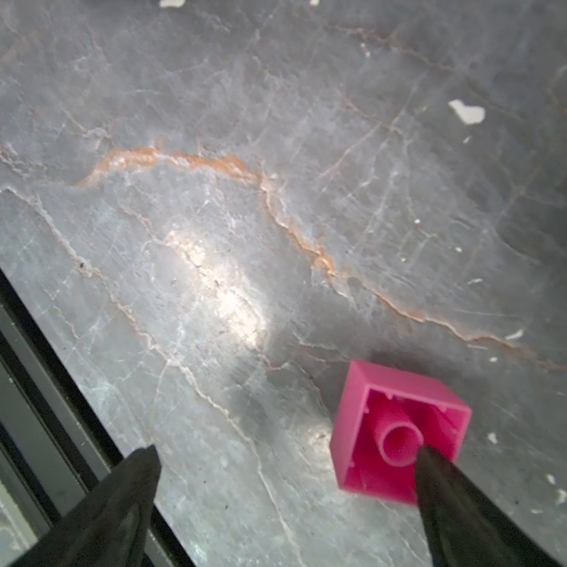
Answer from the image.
[request] From the camera, how far is the loose pink brick @ (396,431) (mm)?
[reply] About 99 mm
[request] What side-to-side motion aligns the claw with the loose pink brick @ (396,431) (mm)?
[reply] Right 33 mm
[request] Where is the loose pink brick @ (396,431) vertically relative to where my hand is pointing, in the wrist camera image (mm)?
[reply] Up 5 mm
